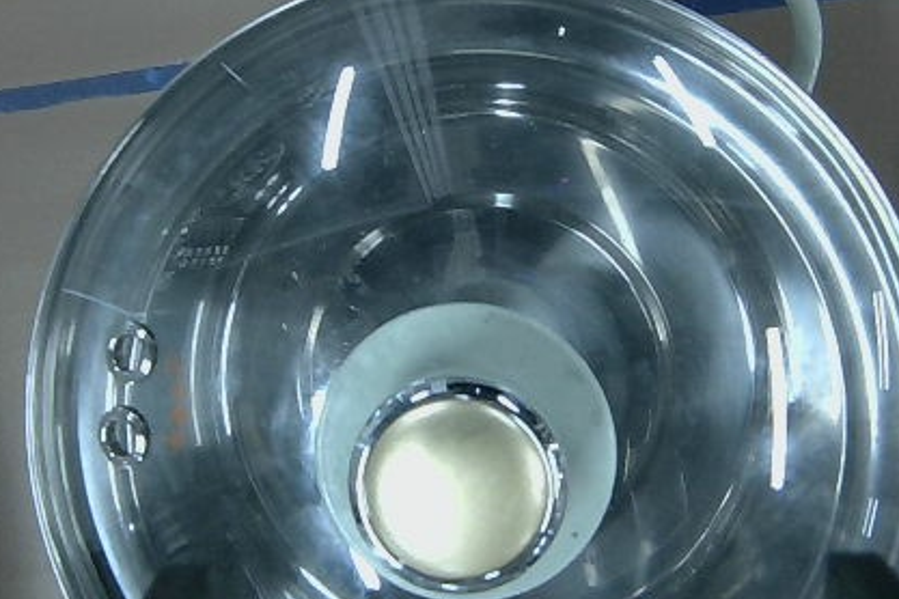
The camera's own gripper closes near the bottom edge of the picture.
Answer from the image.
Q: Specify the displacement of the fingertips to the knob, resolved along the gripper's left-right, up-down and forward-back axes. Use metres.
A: 0.008 left; 0.000 up; 0.041 forward
